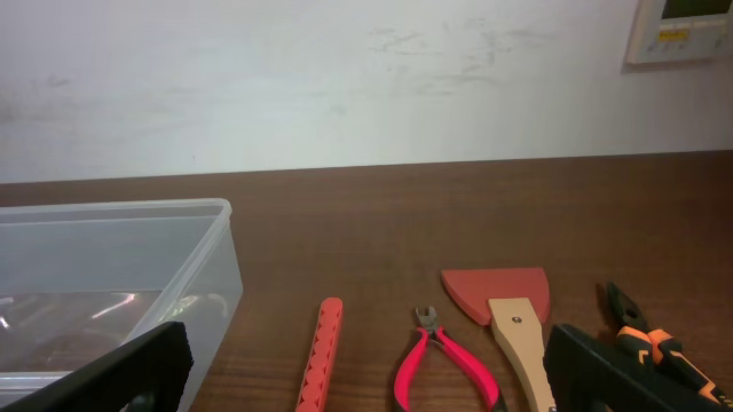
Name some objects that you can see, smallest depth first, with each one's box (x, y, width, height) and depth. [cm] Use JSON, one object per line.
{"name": "black orange pliers", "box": [606, 282, 127, 128], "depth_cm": 25.7}
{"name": "red perforated strip", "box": [297, 298, 45, 114], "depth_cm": 25.9}
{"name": "red-handled pliers", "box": [394, 307, 112, 105], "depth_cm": 30.5}
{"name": "clear plastic bin", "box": [0, 199, 242, 212], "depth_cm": 39.0}
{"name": "white wall thermostat", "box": [626, 0, 107, 64], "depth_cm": 49.5}

